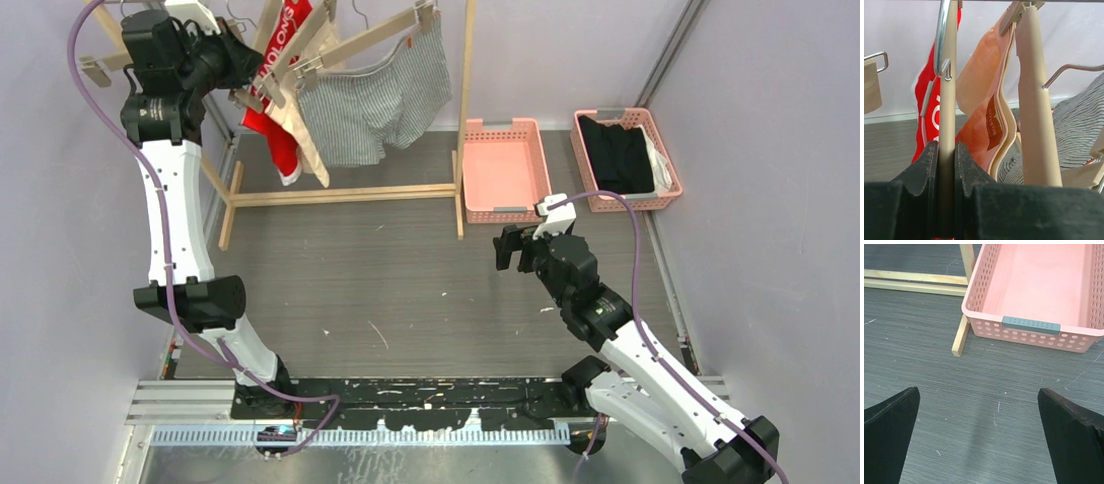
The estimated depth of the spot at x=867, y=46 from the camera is 39.9 cm.
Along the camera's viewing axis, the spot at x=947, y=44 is 13.8 cm out.
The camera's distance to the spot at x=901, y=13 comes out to 37.1 cm.
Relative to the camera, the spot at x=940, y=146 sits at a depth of 12.1 cm.
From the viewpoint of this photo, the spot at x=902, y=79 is 51.4 cm away.
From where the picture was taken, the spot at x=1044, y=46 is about 59.1 cm away.
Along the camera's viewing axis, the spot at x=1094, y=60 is 73.3 cm out.
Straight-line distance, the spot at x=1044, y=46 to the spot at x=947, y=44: 50.7 cm.
